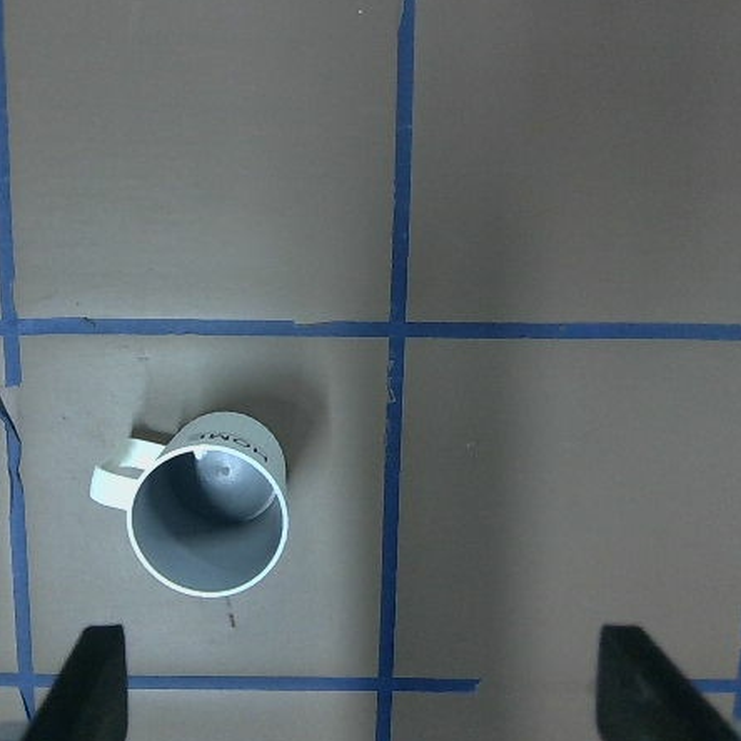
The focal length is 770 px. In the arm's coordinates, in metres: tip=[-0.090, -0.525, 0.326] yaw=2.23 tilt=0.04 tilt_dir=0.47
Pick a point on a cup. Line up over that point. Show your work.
Cup: pixel (201, 498)
Spot straight below the gripper: (320, 380)
Gap right in the image: about -0.077 m
Gap up in the image: about -0.077 m
Image right, in the arm's axes = (cos(yaw), sin(yaw)) = (cos(2.23), sin(2.23)) = (-0.612, 0.790)
Image up, in the arm's axes = (-sin(yaw), cos(yaw)) = (-0.790, -0.612)
Move = gap right * image right + gap up * image up = -0.077 * (-0.612, 0.790) + (-0.077) * (-0.790, -0.612) = (0.108, -0.014) m
Target = tip + move = (-0.090, -0.525) + (0.108, -0.014) = (0.018, -0.539) m
Distance to move = sqrt(0.108^2 + (-0.014)^2) = 0.109 m
Lined up before moving (within 0.02 m)? 0.109 >= 0.02, so no
